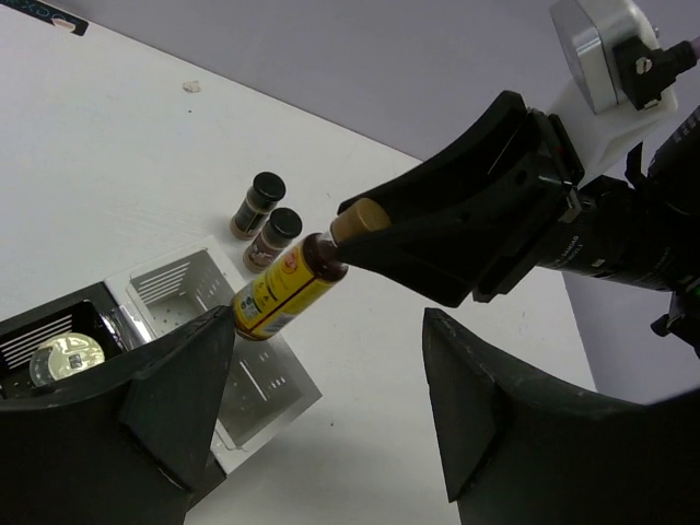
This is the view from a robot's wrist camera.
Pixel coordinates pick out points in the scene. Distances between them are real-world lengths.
The segment joining the spot at pixel (111, 210) and the spot at pixel (125, 431) has a length of 50.5 cm.
The segment joining the spot at pixel (537, 412) and the spot at pixel (174, 101) has a length of 68.4 cm.
The segment joining the spot at pixel (549, 120) and the spot at pixel (66, 233) has a length of 48.9 cm.
With the spot at pixel (549, 120) set to zero depth, the spot at pixel (434, 86) sits at 50.2 cm.
From where the picture was taken, the spot at pixel (174, 101) is about 62.9 cm away.
